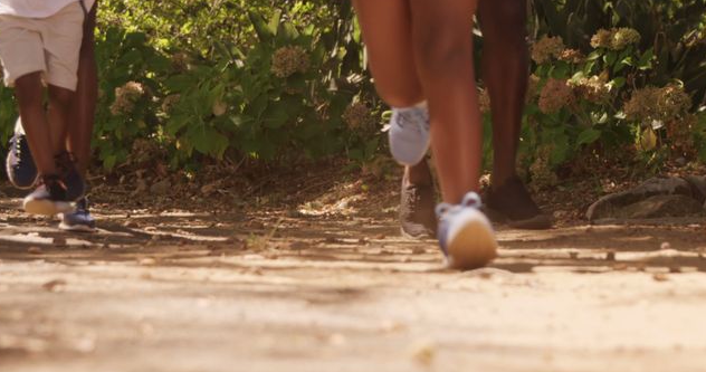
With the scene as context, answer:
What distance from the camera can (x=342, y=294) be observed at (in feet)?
21.9

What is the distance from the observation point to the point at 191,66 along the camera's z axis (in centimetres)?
1696

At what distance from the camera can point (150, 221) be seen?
1341 cm

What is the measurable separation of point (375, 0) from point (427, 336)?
10.6ft

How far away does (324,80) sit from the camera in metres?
16.1

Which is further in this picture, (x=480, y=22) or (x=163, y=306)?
(x=480, y=22)

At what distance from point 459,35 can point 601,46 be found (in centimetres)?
619

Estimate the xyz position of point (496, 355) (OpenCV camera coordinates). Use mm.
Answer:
(237, 280, 5029)

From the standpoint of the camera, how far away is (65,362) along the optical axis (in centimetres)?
478

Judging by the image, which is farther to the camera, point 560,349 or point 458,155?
point 458,155

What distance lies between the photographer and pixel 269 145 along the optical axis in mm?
15887

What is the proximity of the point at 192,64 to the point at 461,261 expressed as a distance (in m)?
9.59

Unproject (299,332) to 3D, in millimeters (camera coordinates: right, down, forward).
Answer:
(-95, 263, 5472)

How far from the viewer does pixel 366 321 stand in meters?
5.83

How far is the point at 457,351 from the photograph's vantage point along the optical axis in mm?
5099

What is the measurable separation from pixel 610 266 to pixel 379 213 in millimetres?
6233

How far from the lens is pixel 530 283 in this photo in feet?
23.7

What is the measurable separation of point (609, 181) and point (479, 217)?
260 inches

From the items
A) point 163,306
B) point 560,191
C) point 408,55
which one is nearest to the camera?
point 163,306

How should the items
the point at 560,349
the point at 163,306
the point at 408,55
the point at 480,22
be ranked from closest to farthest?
the point at 560,349
the point at 163,306
the point at 408,55
the point at 480,22

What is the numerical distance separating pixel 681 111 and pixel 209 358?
9.03m

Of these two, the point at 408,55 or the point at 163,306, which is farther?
the point at 408,55

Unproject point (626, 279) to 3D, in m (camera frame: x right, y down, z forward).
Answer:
(0.65, 0.22, 7.29)
